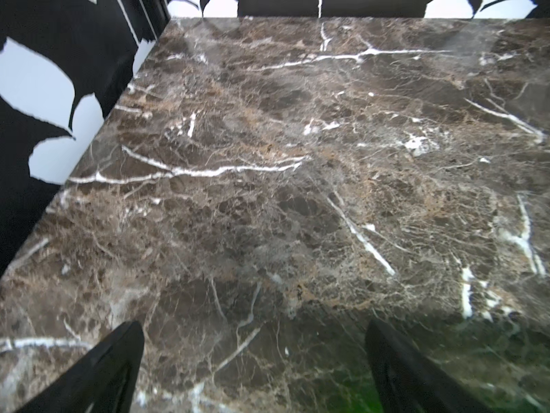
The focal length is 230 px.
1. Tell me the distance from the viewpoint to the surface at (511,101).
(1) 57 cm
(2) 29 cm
(2) 29 cm
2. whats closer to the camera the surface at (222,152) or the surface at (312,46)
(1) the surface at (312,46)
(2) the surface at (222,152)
(2) the surface at (222,152)
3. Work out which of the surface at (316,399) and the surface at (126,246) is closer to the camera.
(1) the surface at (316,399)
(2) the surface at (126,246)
(1) the surface at (316,399)
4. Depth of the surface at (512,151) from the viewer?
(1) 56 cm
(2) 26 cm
(2) 26 cm
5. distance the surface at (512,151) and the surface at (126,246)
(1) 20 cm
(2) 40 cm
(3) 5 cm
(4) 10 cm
(2) 40 cm
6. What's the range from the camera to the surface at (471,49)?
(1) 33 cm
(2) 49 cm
(1) 33 cm
